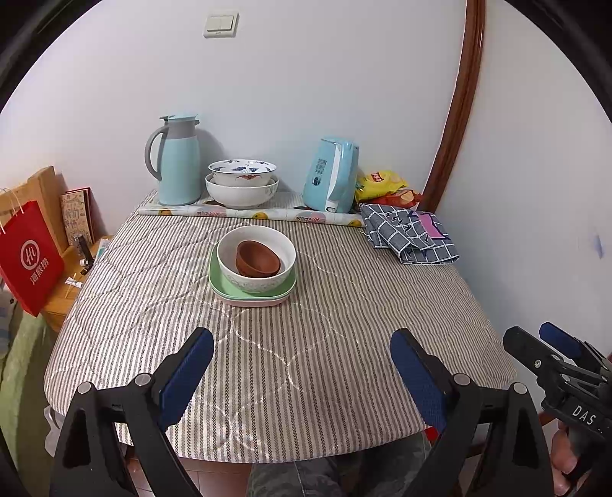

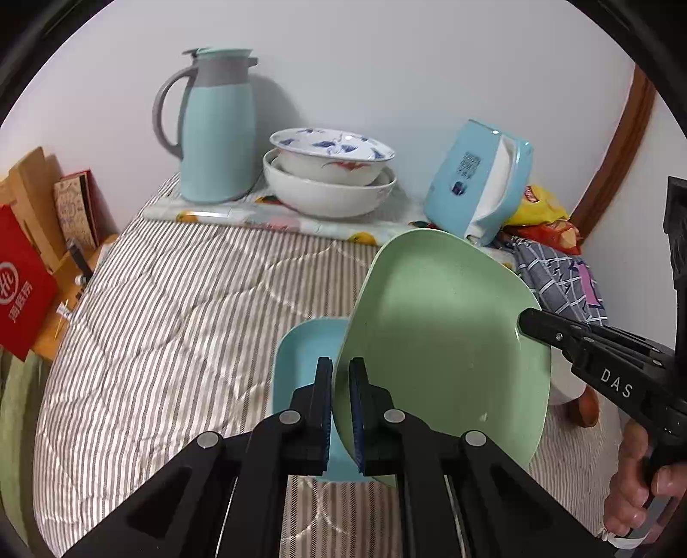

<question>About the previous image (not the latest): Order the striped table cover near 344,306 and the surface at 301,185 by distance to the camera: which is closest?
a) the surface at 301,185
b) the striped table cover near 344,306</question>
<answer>b</answer>
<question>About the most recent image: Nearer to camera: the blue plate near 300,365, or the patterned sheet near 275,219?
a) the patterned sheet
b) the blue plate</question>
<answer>b</answer>
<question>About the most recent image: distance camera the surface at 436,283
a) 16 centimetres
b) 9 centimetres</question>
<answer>a</answer>
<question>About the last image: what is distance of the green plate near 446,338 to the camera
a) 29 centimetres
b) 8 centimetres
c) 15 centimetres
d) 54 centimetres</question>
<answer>c</answer>
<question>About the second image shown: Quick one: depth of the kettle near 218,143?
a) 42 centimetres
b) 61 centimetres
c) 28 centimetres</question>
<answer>c</answer>
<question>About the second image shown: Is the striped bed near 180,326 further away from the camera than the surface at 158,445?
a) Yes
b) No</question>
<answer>a</answer>
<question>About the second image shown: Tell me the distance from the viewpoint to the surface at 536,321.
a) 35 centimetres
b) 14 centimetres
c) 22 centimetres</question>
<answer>b</answer>
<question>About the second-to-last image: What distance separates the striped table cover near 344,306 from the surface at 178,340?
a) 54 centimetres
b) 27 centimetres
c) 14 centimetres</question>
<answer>b</answer>
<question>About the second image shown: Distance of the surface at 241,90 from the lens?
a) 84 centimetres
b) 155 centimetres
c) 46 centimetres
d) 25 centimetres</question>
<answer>d</answer>
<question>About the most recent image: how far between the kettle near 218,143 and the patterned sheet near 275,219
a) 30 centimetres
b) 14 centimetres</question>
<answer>b</answer>
